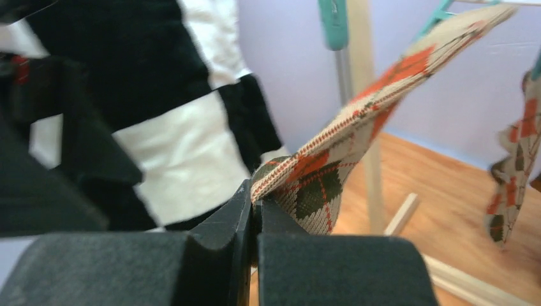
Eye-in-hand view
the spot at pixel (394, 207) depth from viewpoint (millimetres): 520
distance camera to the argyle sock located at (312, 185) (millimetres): 121
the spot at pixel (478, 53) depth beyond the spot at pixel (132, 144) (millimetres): 128
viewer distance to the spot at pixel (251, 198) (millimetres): 113
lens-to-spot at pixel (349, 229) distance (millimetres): 507
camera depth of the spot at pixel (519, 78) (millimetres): 430
